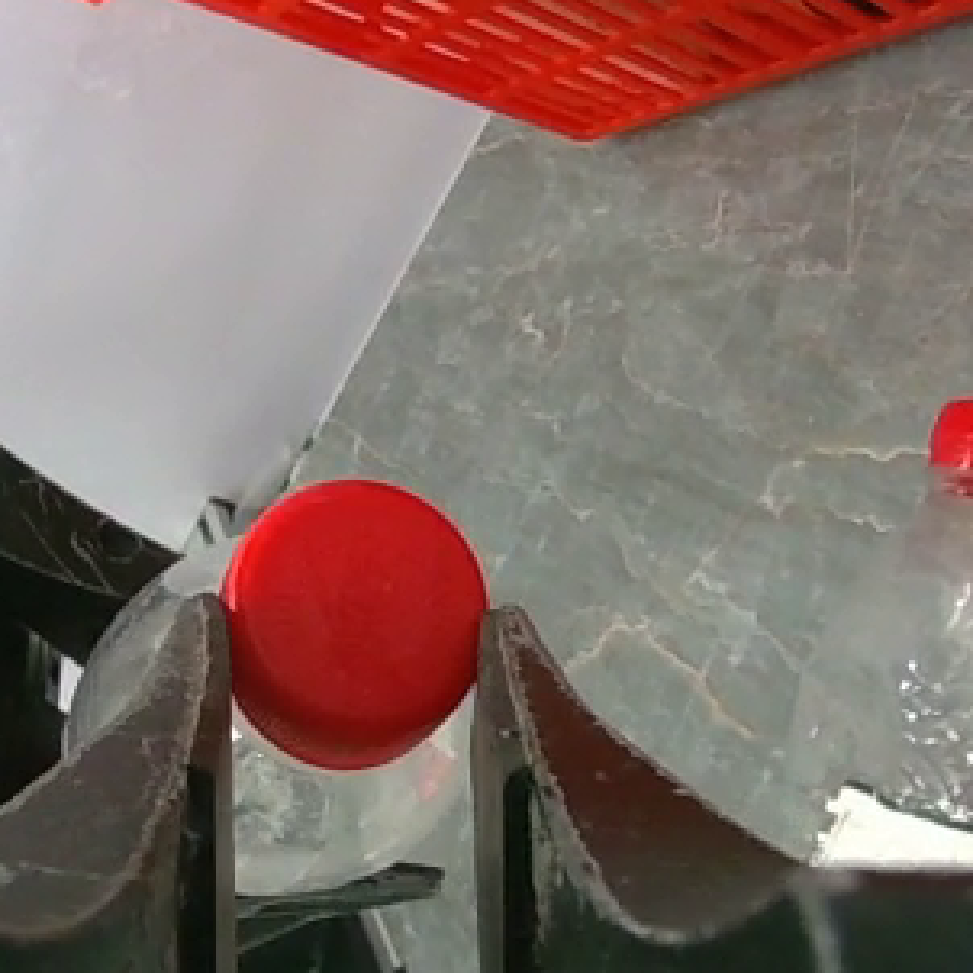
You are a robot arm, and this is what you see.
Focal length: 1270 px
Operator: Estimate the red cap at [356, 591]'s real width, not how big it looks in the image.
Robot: I'd estimate 0.027 metres.
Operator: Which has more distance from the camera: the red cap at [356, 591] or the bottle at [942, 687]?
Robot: The bottle is the farther one.
